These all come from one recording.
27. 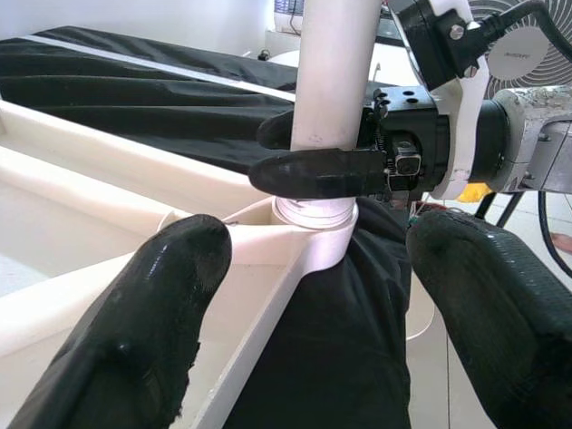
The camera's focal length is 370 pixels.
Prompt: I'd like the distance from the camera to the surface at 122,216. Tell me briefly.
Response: Approximately 197 mm.

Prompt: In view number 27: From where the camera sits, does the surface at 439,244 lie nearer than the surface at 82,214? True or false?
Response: True.

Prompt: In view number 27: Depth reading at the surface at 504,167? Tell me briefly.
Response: Estimated at 185 mm.

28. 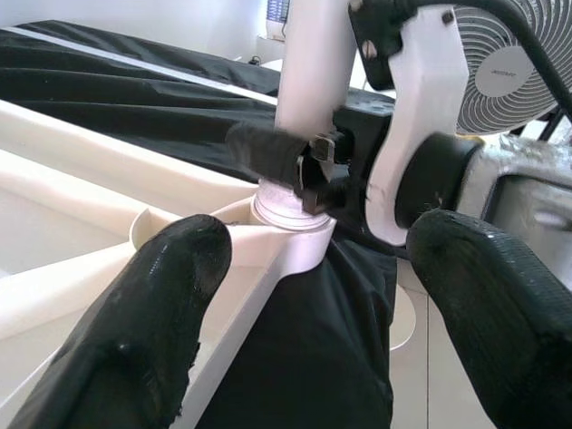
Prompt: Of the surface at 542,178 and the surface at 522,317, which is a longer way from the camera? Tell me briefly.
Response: The surface at 542,178 is deeper.

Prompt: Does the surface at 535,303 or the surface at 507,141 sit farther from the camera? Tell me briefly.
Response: The surface at 507,141 lies farther out.

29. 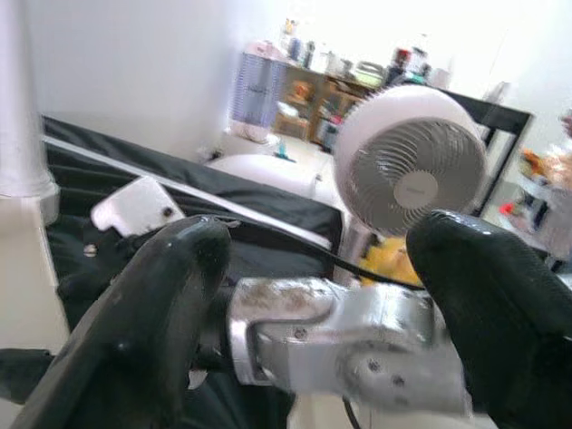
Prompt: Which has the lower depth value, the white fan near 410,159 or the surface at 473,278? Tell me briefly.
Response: The closer one is the surface at 473,278.

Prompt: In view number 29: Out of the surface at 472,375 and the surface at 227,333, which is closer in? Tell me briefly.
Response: The surface at 472,375, it seems.

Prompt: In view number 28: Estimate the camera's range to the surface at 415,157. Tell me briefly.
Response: Close to 142 mm.

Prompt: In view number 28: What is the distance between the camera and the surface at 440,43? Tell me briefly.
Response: The depth is 132 mm.

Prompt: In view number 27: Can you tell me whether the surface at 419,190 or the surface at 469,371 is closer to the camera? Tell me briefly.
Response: The surface at 469,371 sits closer.

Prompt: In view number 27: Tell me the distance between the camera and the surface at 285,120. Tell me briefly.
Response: 226 mm.

